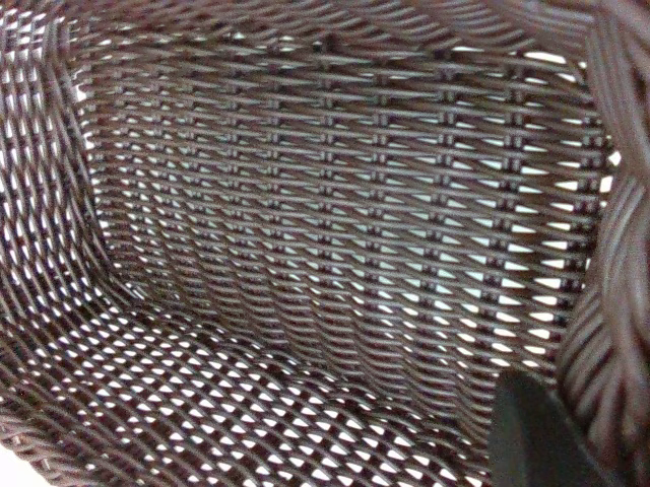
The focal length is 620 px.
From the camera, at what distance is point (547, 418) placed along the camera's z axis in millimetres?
103

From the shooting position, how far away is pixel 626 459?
0.11 m

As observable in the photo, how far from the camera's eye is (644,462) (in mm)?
105

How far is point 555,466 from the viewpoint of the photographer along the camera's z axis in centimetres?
9.0

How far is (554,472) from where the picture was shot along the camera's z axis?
8.9 centimetres

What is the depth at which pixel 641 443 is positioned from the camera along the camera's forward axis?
0.346ft

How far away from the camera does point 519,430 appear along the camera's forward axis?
101 millimetres
